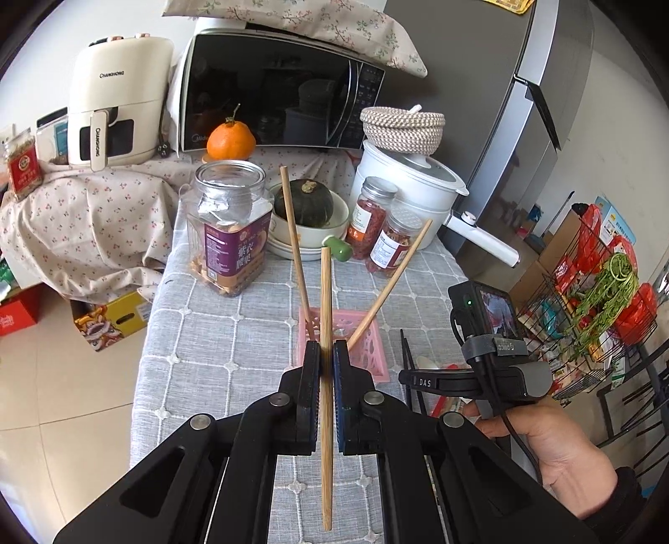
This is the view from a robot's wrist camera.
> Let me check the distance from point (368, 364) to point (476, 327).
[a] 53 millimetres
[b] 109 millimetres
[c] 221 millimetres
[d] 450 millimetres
[b] 109 millimetres
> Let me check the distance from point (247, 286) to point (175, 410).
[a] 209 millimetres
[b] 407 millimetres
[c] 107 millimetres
[a] 209 millimetres
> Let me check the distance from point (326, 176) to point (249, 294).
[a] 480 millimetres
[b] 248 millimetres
[a] 480 millimetres
